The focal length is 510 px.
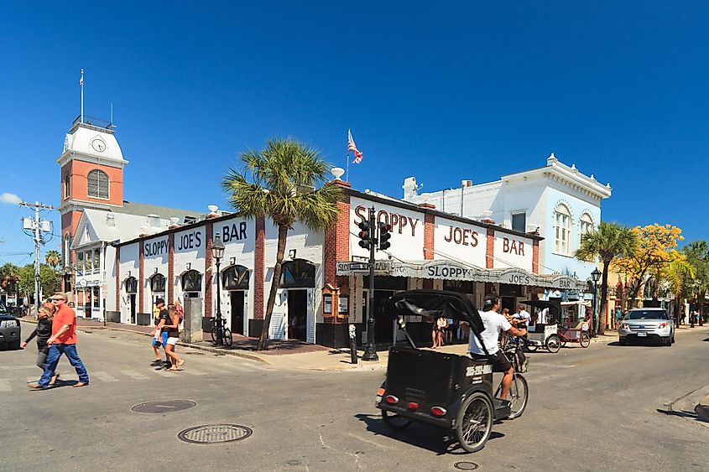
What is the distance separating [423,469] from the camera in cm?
548

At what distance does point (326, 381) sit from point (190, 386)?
2.93 metres

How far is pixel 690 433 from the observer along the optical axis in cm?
746

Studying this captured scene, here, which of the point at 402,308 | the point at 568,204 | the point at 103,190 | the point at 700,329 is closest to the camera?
the point at 402,308

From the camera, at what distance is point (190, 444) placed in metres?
6.25

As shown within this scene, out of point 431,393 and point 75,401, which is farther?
point 75,401

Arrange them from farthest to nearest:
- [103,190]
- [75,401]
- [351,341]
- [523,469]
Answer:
[103,190] > [351,341] > [75,401] > [523,469]

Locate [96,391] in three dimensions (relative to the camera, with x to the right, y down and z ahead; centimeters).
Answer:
(-498, 300, 980)

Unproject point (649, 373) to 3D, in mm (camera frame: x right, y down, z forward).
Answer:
(7951, 3704, 13664)

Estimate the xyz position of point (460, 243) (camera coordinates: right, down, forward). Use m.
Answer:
(4.92, 0.35, 23.64)

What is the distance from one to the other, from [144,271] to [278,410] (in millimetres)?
26830

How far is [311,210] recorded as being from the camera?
16656 millimetres

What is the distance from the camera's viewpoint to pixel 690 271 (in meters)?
42.2

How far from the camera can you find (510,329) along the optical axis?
23.7ft

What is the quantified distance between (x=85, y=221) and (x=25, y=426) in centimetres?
3976

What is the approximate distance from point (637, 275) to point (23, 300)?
74430mm

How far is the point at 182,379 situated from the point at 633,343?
2077 centimetres

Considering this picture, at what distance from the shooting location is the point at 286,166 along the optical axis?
16.6 metres

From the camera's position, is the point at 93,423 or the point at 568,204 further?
the point at 568,204

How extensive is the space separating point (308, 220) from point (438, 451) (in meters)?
11.9

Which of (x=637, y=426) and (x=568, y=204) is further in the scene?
(x=568, y=204)

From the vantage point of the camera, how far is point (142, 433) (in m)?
6.77

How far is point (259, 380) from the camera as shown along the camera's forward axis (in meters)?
11.5
